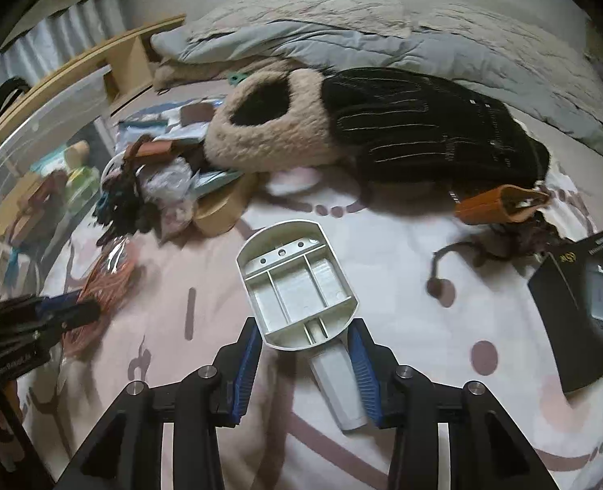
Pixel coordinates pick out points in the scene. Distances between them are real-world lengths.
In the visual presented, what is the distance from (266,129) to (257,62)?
59.9cm

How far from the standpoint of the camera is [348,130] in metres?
0.177

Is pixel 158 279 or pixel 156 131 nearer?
pixel 158 279

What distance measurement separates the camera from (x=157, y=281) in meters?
0.184

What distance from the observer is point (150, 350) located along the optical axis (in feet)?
0.469

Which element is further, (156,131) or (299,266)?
(156,131)

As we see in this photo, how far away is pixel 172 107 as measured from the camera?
461mm

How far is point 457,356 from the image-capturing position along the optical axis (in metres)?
0.119

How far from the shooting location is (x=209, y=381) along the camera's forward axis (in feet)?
0.227

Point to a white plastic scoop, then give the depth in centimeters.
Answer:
(298, 282), 11.5 centimeters

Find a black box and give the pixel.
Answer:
(587, 307)

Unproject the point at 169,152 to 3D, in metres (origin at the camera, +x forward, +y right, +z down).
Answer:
(0.174, -0.108, -0.077)

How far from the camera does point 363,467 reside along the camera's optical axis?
87 millimetres

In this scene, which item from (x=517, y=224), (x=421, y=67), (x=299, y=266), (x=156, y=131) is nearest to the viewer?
(x=299, y=266)

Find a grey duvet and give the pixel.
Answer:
(344,36)

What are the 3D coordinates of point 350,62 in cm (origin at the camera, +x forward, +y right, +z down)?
(49.0, 11.7, -45.4)

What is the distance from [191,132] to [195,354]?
0.665 ft

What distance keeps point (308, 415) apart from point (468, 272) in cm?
14.5

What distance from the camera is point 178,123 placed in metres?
0.253

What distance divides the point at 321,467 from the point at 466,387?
0.284 feet
